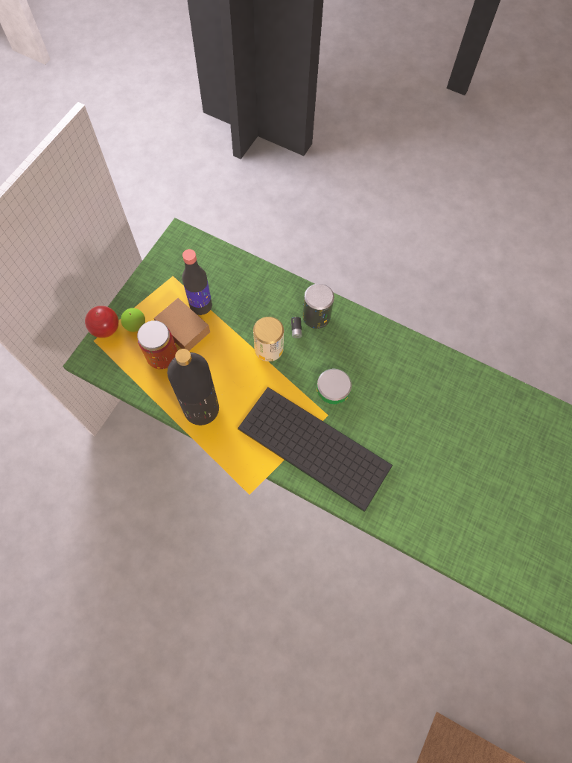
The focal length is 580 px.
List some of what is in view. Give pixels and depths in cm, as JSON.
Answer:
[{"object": "bottle", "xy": [194, 387], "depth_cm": 120.2}]

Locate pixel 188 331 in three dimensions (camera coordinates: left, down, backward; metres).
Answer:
(0.245, -0.127, -1.471)

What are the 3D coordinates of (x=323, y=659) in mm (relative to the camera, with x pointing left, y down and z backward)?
(-134, 985, -2068)

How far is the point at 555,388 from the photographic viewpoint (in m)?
2.476

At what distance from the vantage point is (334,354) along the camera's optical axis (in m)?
1.499

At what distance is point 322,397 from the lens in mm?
1431

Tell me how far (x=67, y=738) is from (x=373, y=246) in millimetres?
2299

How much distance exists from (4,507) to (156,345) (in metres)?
1.309

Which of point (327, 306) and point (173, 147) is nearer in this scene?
point (327, 306)

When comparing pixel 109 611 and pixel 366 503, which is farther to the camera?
pixel 109 611

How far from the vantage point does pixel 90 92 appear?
3064 millimetres

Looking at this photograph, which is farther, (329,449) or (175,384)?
(329,449)

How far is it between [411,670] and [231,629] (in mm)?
654

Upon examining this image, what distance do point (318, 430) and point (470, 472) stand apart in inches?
14.77

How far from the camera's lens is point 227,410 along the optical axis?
4.709ft

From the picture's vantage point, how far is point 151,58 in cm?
316.6

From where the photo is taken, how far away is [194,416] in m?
1.357

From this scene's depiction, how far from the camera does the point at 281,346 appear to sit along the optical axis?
4.751 feet
